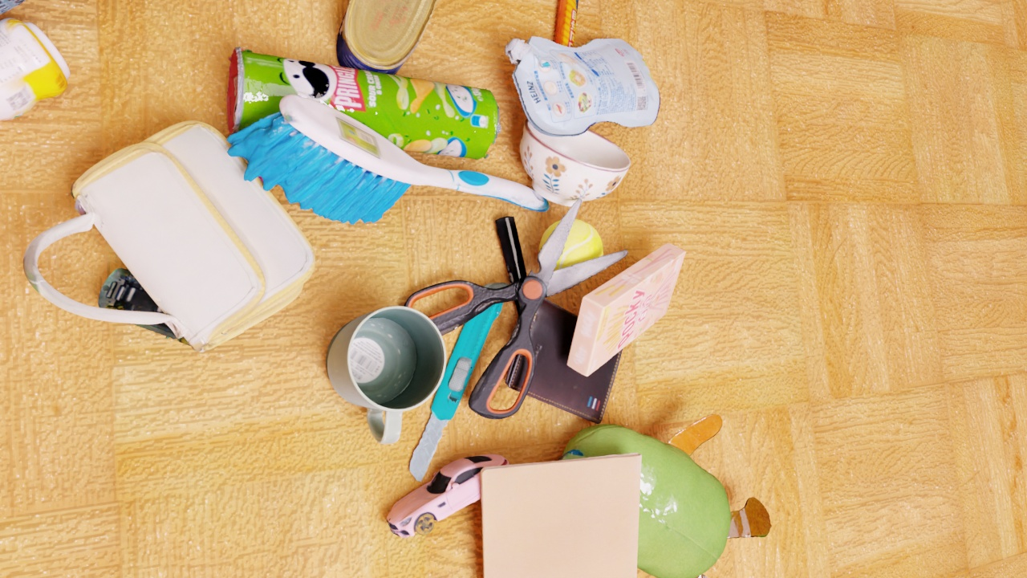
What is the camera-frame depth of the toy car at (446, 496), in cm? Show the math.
Edges: (390, 529), (503, 457)
True size parallel to the image plane ~ 12.3 cm
Size in pixels = sqrt((503 - 390)**2 + (529 - 457)**2) = 134 px
Focal length ~ 740 px
Distance = focal length * true size / size in pixels = 740 * 12.3 / 134 = 67.9 cm
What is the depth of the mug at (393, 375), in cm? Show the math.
Edges: (351, 320), (422, 403)
True size parallel to the image plane ~ 9.3 cm
Size in pixels = sqrt((422 - 351)**2 + (403 - 320)**2) = 109 px
Distance = focal length * true size / size in pixels = 740 * 9.3 / 109 = 63.1 cm
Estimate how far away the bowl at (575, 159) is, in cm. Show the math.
Edges: (521, 163), (630, 163)
True size parallel to the image plane ~ 11.0 cm
Size in pixels = 630 - 521 = 109 px
Distance = focal length * true size / size in pixels = 740 * 11.0 / 109 = 74.7 cm
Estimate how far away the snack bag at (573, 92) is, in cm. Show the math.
Edges: (515, 86), (657, 86)
True size parallel to the image plane ~ 14.7 cm
Size in pixels = 657 - 515 = 142 px
Distance = focal length * true size / size in pixels = 740 * 14.7 / 142 = 76.6 cm
